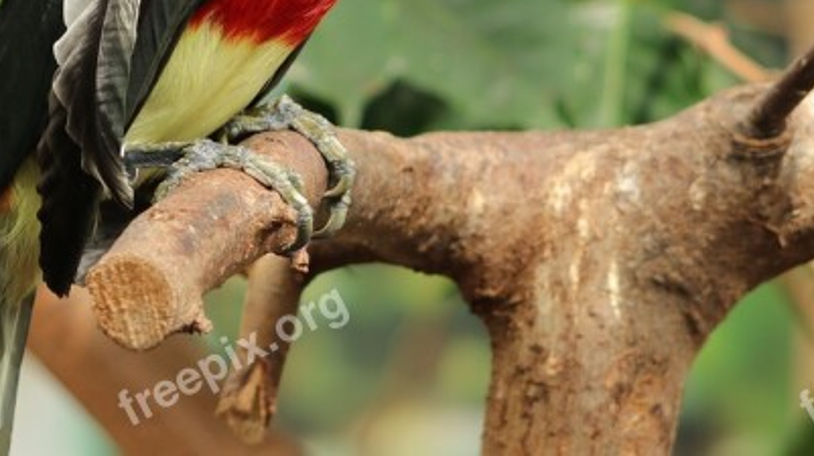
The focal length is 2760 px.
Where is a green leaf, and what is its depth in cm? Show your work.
Pixel: (494, 39)
Endpoints: (327, 23), (729, 80)
Apparent size = √((729 - 327)² + (80 - 23)²) = 406 px
Actual size ≈ 14.7 cm
Distance from the camera = focal length · actual size / apparent size = 2760 · 14.7 / 406 = 99.9 cm
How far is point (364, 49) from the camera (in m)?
0.977
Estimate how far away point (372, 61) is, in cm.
97.4
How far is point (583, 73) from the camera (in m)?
1.010
